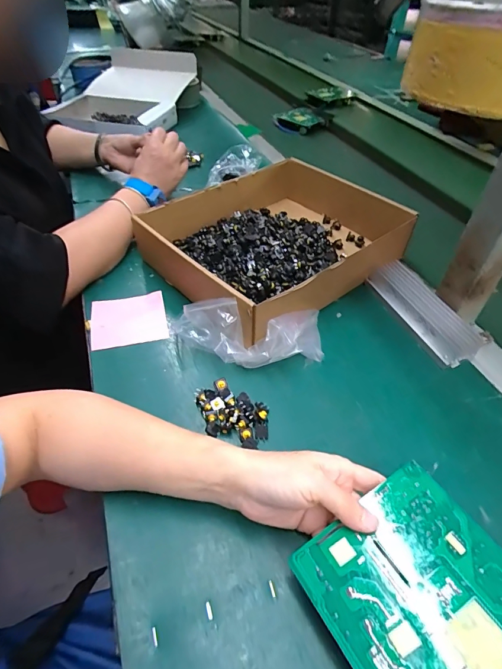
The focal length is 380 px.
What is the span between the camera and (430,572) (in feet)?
0.78

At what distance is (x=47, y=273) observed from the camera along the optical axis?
43.8 centimetres

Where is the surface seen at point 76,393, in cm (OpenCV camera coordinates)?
(-14.7, 5.0, 32.1)

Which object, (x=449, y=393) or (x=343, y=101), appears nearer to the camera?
(x=449, y=393)

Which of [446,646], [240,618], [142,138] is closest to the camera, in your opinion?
[446,646]

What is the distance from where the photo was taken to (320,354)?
41.4 centimetres

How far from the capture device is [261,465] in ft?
0.87

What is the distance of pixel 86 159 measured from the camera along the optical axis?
693 mm

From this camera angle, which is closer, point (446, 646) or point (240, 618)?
point (446, 646)

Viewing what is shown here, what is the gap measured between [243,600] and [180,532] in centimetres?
6.6

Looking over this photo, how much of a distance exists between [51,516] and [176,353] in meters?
0.82

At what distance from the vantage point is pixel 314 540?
0.26 m

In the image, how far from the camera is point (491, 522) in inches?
11.92

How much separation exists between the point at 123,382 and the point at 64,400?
0.273 ft

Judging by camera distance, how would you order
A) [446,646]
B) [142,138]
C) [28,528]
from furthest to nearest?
[28,528] → [142,138] → [446,646]

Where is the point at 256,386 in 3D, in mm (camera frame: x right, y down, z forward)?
(5, 53, 387)

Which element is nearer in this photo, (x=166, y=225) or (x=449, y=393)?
(x=449, y=393)

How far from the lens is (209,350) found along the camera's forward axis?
415 millimetres

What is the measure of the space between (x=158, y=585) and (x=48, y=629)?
210 millimetres

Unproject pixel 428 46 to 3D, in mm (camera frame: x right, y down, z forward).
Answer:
(113, -183, 241)

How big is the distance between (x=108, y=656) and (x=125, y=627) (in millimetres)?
174

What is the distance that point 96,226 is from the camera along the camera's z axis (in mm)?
492

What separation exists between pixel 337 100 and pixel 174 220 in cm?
82.2
